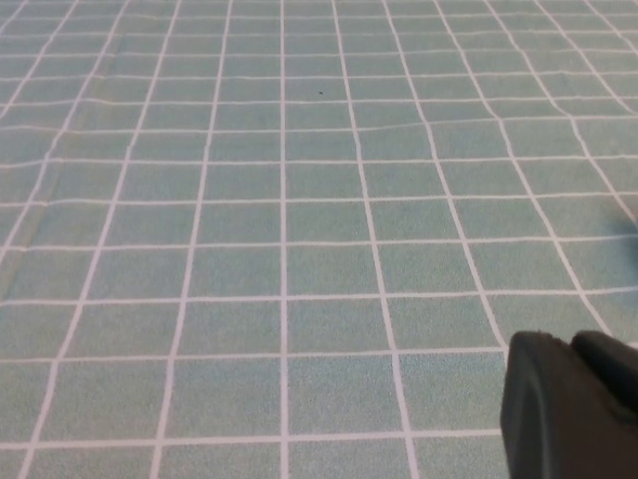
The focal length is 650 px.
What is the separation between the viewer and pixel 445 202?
36.5 cm

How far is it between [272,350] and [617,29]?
17.02 inches

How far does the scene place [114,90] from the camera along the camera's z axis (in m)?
0.47

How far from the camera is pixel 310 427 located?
9.96 inches

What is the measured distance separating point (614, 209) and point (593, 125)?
92mm

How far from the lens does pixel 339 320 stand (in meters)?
0.30

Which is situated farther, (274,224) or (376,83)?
(376,83)

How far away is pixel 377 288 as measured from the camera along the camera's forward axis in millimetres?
312

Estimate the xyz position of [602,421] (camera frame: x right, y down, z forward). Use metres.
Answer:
(0.037, 0.024, 0.086)

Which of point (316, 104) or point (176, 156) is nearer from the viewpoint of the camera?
point (176, 156)

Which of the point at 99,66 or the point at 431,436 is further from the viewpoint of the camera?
the point at 99,66

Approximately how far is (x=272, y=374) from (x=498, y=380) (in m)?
0.09

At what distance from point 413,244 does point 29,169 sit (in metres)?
0.23

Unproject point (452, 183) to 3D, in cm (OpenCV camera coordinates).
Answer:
(7.7, -3.2, 37.8)

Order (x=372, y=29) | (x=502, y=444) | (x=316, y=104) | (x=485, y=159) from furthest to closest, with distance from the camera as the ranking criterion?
1. (x=372, y=29)
2. (x=316, y=104)
3. (x=485, y=159)
4. (x=502, y=444)

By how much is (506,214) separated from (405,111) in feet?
0.40

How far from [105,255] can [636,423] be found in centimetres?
28.6

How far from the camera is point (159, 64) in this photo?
50.0 centimetres

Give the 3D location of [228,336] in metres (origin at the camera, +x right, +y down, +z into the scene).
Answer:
(-0.040, 0.043, 0.289)

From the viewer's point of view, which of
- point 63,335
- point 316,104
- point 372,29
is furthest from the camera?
point 372,29

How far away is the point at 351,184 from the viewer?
378 millimetres

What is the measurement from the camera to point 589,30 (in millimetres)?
543

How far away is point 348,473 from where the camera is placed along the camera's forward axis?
0.24 metres
